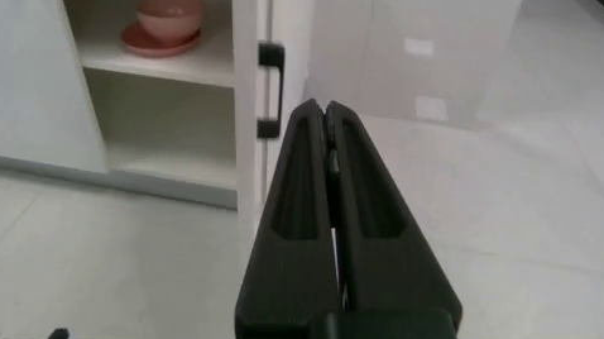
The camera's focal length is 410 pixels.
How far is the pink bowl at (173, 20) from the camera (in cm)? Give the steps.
True span ≈ 12.6 cm
Edges: (139, 20), (201, 20)
Apparent span = 201 - 139 = 62 px
Distance = focal length * true span / apparent span = 410 * 12.6 / 62 = 83.3 cm
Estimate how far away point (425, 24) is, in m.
1.274
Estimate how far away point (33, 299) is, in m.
0.860
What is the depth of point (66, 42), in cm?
79.7
